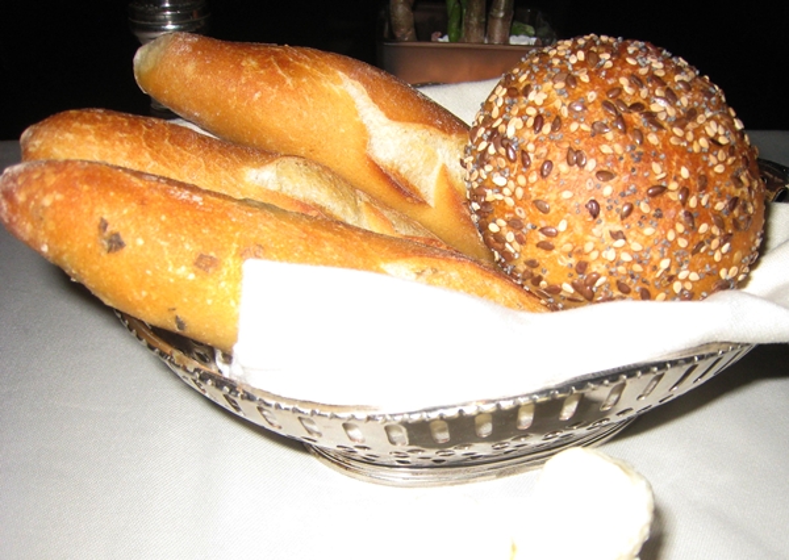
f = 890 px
The baguette at pixel (213, 164) or the bread basket at pixel (454, 423), farther from camera? baguette
What's the distance from my viewpoint to the point at (382, 287)? I need it in cm. 25.3
Does the gap between the lens and the round bread roll exceed 20 centimetres? Yes.
Find which of the point at (447, 299) and the point at (721, 256) lies farther from the camera. point at (721, 256)
Looking at this photo, what's the depth of the point at (652, 263)? I need it in cm. 29.0
What distance separates the round bread roll at pixel (614, 178) from the baguette at pixel (213, 164)? I need it in cm. 14.5
